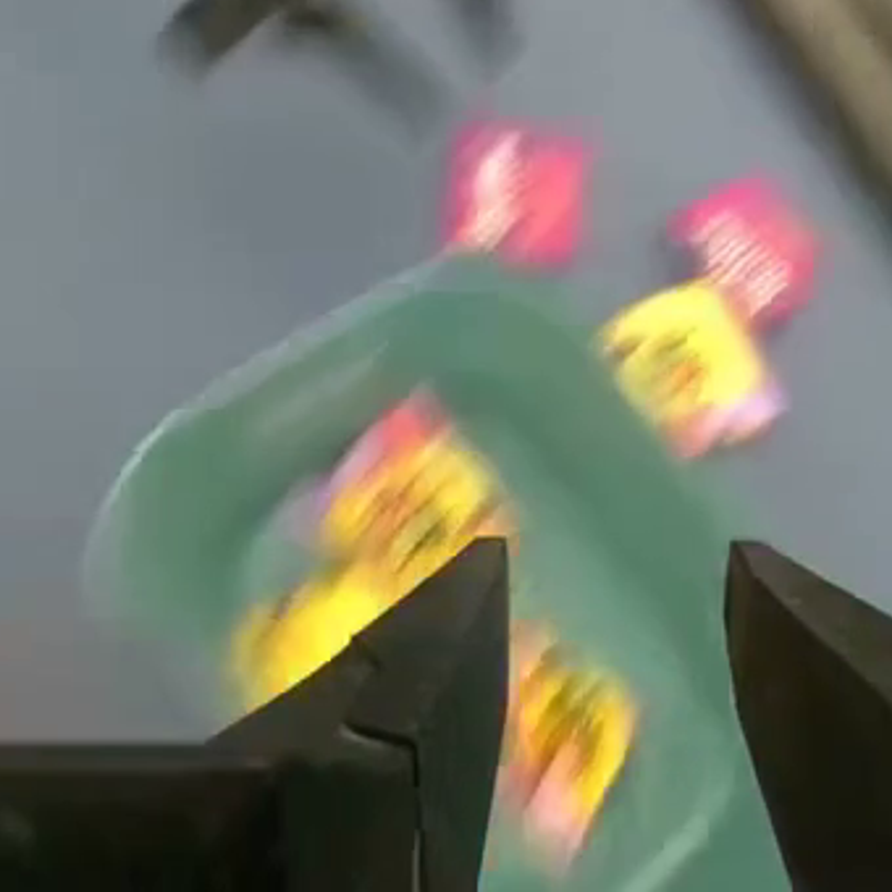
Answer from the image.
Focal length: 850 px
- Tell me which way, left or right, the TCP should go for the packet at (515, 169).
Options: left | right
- left
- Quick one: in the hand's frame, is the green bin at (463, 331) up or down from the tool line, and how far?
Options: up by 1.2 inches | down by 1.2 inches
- down by 1.2 inches
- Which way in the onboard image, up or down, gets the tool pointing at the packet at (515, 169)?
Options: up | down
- up
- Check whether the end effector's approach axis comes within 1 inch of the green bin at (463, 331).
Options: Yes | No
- No
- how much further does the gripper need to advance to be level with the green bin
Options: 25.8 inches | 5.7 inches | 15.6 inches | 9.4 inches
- 9.4 inches
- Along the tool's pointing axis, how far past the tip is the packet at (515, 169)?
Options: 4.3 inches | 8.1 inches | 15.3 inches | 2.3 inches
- 15.3 inches
